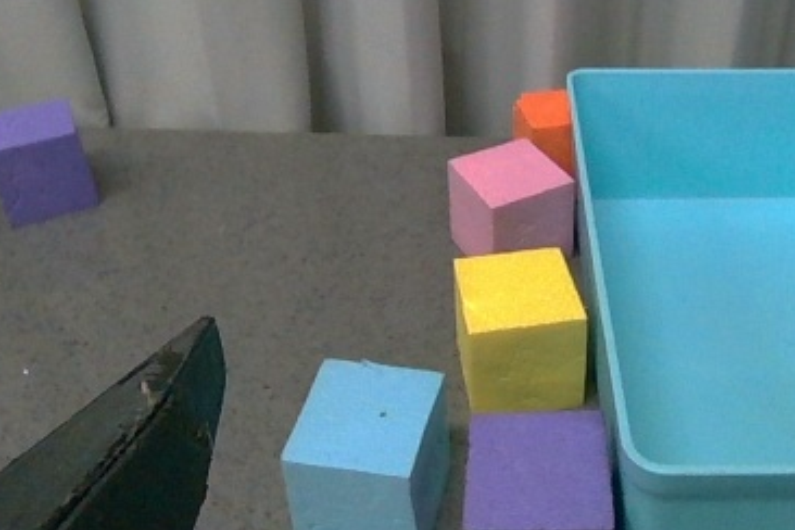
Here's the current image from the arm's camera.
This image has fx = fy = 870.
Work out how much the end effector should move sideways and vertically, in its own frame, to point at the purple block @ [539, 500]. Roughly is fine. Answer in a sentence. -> The in-plane displacement from the gripper axis to the purple block @ [539, 500] amounts to 1 cm to the right and 23 cm down.
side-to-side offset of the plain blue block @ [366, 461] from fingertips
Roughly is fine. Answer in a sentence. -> The lateral offset of the plain blue block @ [366, 461] from the gripper fingertips is 6 cm to the left.
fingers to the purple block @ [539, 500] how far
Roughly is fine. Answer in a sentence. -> The straight-line distance between the gripper tips and the purple block @ [539, 500] is 27 cm.
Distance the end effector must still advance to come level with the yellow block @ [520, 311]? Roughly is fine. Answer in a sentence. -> The yellow block @ [520, 311] lies ahead of the gripper tips, along the gripper axis, by 26 cm.
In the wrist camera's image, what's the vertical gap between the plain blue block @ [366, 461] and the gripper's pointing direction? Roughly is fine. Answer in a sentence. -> The TCP, moving up or down in the tool frame to center on the plain blue block @ [366, 461], needs to go 23 cm down.
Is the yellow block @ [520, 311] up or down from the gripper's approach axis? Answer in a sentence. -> For pointing at the yellow block @ [520, 311], the required vertical shift in the end effector's frame is down.
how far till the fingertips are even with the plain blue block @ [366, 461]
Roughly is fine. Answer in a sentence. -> Depth-wise, along the approach, the plain blue block @ [366, 461] lies in front of the fingers by 17 cm.
